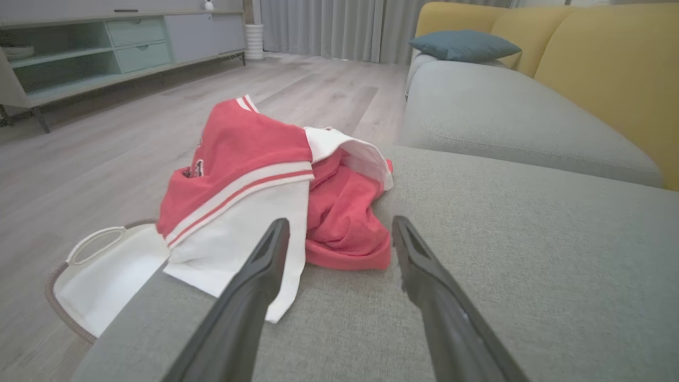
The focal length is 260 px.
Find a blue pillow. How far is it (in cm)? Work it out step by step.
Position in the image: (468, 45)
Edges: (411, 46), (515, 46)
Size in pixels = 515 - 411 = 104 px
Actual size ≈ 59.5 cm
Distance from the camera = focal length × actual size / size in pixels = 260 × 59.5 / 104 = 148.8 cm
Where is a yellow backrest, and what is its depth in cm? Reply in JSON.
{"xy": [609, 62], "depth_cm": 80.3}
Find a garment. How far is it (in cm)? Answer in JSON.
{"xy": [241, 187], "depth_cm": 21.3}
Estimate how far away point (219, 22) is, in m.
2.239
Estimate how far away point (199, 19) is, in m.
2.021
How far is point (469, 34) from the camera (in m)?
1.544
